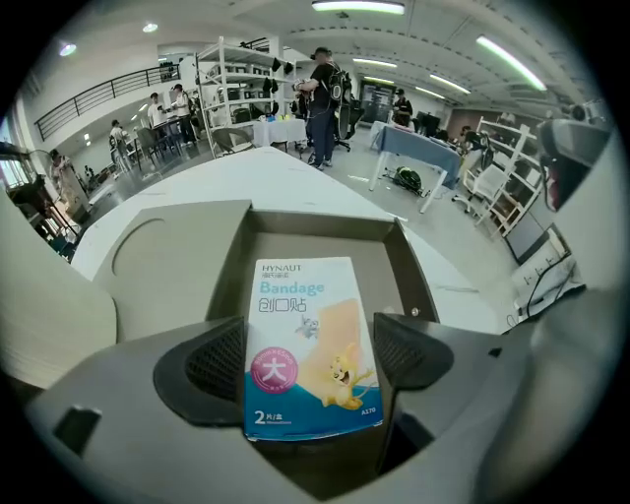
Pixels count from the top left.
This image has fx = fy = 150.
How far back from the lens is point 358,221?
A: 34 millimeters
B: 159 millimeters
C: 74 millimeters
B

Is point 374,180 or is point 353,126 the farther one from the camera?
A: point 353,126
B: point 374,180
A

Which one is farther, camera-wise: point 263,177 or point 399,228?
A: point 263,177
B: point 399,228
A

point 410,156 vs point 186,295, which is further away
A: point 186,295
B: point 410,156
B

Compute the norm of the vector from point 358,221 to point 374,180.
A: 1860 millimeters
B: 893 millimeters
A

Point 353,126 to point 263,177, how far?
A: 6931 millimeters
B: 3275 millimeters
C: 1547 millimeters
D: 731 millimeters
B

